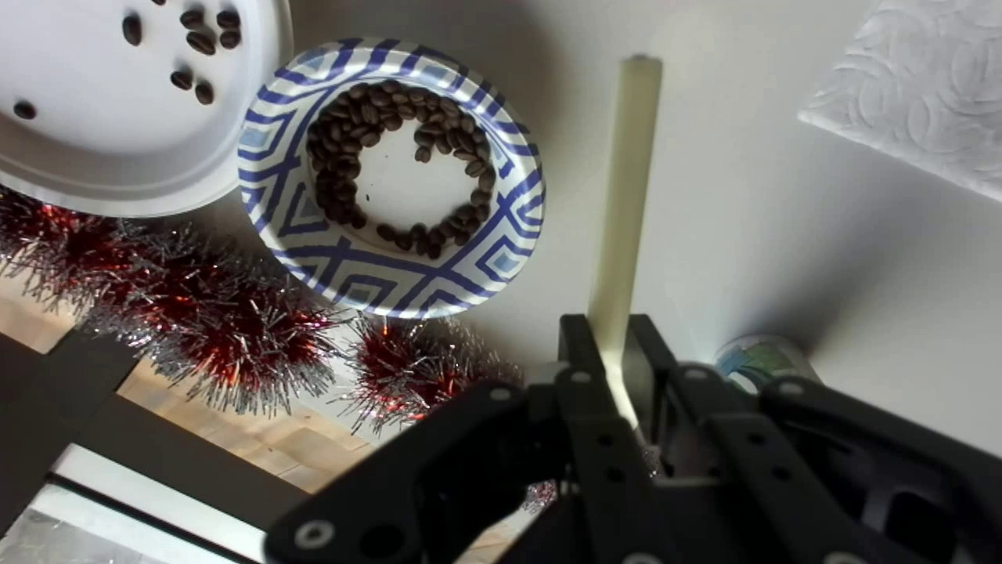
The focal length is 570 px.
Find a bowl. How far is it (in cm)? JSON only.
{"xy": [384, 280], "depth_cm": 32.8}
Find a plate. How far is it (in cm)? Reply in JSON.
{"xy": [123, 151], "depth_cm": 30.5}
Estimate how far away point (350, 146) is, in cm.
29.3
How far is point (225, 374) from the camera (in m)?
0.329
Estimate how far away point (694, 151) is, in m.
0.298
